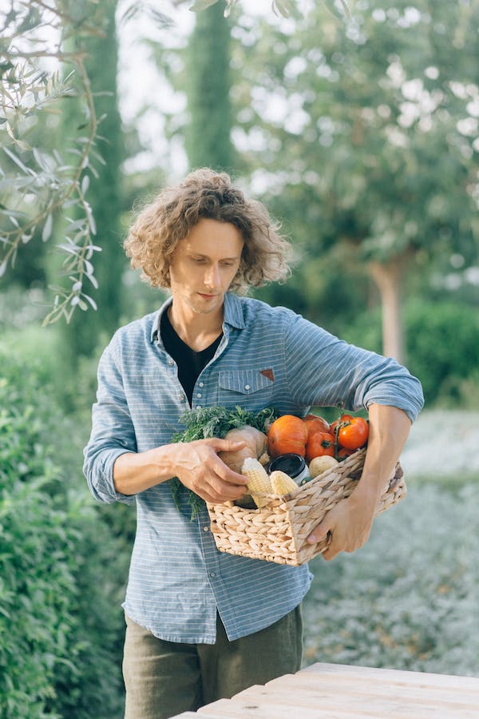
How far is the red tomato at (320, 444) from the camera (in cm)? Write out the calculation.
Edge pixels: (328, 432), (308, 461)
Real size ≈ 9.1 cm
Size in pixels = sqrt((328 - 308)^2 + (461 - 432)^2) = 35 px
Focal length ≈ 880 px
Distance from the camera = focal length * real size / size in pixels = 880 * 9.1 / 35 = 228.8 cm
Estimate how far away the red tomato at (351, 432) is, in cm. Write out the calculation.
Edge pixels: (353, 417), (353, 451)
Real size ≈ 8.9 cm
Size in pixels = 451 - 417 = 34 px
Distance from the camera = focal length * real size / size in pixels = 880 * 8.9 / 34 = 230.4 cm
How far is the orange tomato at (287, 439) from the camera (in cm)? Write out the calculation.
Edge pixels: (287, 414), (287, 454)
Real size ≈ 9.9 cm
Size in pixels = 454 - 414 = 40 px
Distance from the camera = focal length * real size / size in pixels = 880 * 9.9 / 40 = 217.8 cm
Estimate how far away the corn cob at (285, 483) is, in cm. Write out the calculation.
Edge pixels: (271, 486), (298, 486)
Real size ≈ 6.3 cm
Size in pixels = 298 - 271 = 27 px
Distance from the camera = focal length * real size / size in pixels = 880 * 6.3 / 27 = 205.3 cm
